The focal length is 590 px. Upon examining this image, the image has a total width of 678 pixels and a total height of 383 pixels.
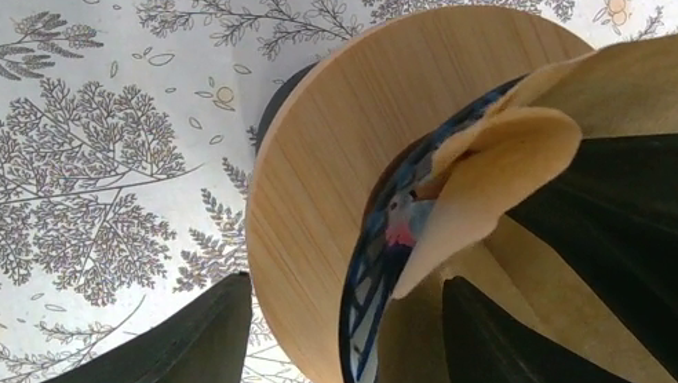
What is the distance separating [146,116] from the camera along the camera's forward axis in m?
0.274

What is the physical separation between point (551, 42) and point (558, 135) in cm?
6.4

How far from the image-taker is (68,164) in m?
0.271

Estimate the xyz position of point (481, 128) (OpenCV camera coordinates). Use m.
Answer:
(0.024, -0.011, 0.101)

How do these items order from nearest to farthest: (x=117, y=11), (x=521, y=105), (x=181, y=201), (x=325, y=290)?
(x=521, y=105), (x=325, y=290), (x=117, y=11), (x=181, y=201)

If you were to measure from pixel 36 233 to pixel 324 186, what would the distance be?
0.616ft

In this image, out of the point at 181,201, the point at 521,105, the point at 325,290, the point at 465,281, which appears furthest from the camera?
the point at 181,201

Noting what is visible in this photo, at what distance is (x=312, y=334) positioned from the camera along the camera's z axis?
0.157 m

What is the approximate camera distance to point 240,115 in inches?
11.15

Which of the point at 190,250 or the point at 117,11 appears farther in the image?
the point at 190,250

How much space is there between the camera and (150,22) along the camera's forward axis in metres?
0.265

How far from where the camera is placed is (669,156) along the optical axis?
0.088 m

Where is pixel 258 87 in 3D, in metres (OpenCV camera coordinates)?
(-0.038, -0.049, 0.282)

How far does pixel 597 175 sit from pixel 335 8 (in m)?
0.205

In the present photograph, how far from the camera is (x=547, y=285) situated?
144 millimetres

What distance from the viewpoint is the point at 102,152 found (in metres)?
0.273

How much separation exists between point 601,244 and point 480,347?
34 mm

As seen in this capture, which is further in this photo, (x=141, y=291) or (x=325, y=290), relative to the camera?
(x=141, y=291)

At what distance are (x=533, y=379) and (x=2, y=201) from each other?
0.852 ft

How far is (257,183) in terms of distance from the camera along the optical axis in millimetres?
146

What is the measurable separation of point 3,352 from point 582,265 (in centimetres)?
27.3

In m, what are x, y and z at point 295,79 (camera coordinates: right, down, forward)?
(-0.020, -0.053, 0.284)

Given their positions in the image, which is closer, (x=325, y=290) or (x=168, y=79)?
(x=325, y=290)
